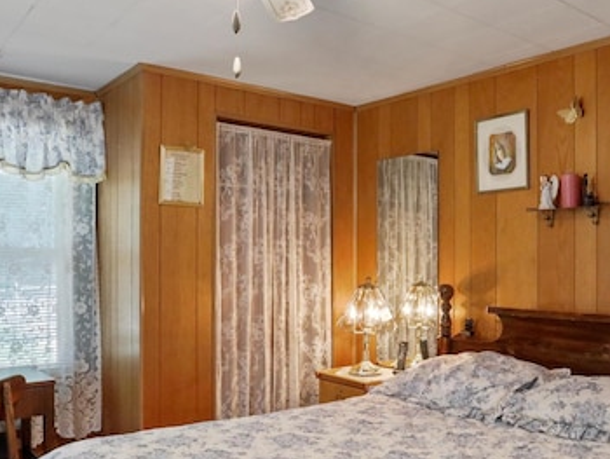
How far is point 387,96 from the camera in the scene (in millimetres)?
3874

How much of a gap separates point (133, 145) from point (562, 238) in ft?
7.35

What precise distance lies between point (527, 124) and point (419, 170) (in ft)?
2.33

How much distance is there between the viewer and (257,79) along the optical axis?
349 cm

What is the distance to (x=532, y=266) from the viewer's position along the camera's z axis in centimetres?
305

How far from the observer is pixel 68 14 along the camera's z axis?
8.48ft

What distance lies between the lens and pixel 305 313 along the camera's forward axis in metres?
3.85

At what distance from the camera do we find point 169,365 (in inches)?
127

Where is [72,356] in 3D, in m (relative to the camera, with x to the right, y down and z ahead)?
(-1.33, 0.73, 3.46)

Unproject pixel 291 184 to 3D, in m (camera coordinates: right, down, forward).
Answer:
(-0.08, -0.27, 3.83)

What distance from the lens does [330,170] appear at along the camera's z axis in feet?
13.1

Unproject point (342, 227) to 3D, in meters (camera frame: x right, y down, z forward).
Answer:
(0.25, 0.00, 4.04)

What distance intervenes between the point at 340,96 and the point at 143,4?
1663 mm

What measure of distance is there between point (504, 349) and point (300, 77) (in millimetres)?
1821

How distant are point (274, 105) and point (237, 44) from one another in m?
0.86

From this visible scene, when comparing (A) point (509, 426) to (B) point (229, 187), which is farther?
(B) point (229, 187)

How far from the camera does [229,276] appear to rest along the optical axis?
3534 millimetres

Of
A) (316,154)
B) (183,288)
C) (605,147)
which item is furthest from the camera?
(316,154)

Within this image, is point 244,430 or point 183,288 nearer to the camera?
point 244,430

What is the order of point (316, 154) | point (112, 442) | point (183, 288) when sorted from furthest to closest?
point (316, 154)
point (183, 288)
point (112, 442)

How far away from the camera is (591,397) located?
7.36 feet

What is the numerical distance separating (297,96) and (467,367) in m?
1.98
